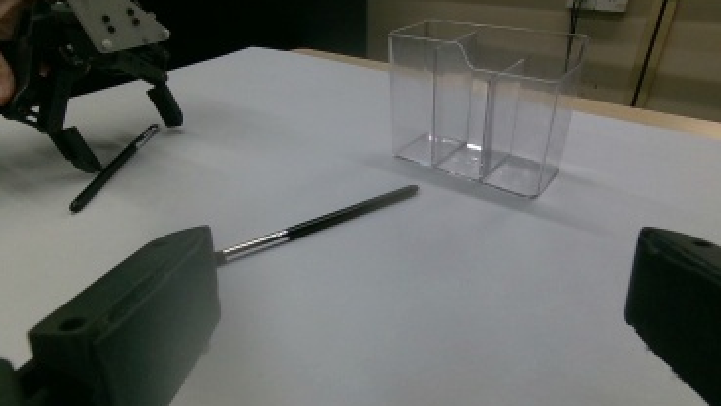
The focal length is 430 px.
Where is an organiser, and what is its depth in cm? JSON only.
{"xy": [483, 103], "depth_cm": 29.0}
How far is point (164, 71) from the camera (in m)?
0.400
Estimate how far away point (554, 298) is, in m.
0.226
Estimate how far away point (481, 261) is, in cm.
25.3
